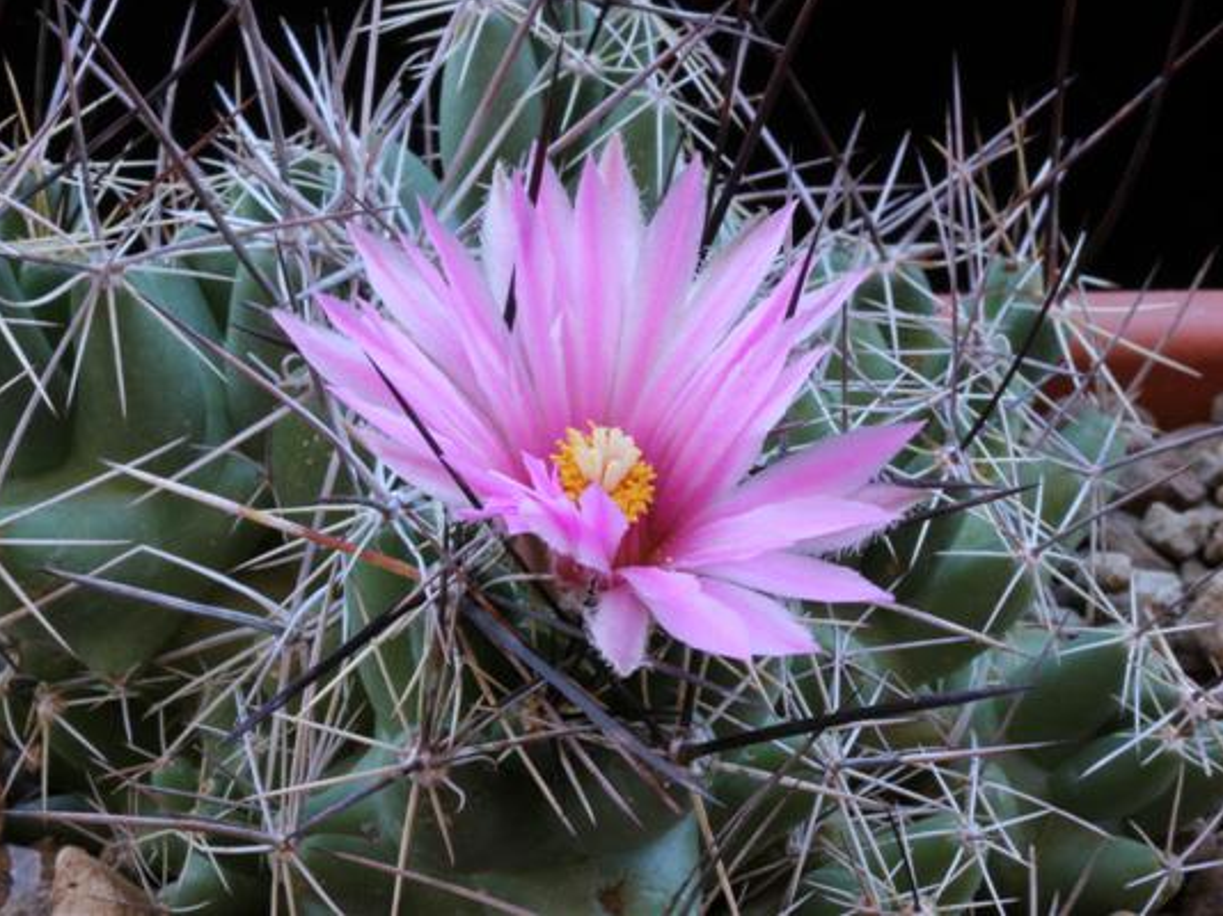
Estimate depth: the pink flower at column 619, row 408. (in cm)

25.2cm

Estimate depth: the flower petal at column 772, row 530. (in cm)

23.9cm

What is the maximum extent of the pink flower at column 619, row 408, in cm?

4.0cm

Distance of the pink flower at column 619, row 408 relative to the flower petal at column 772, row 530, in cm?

1.7cm

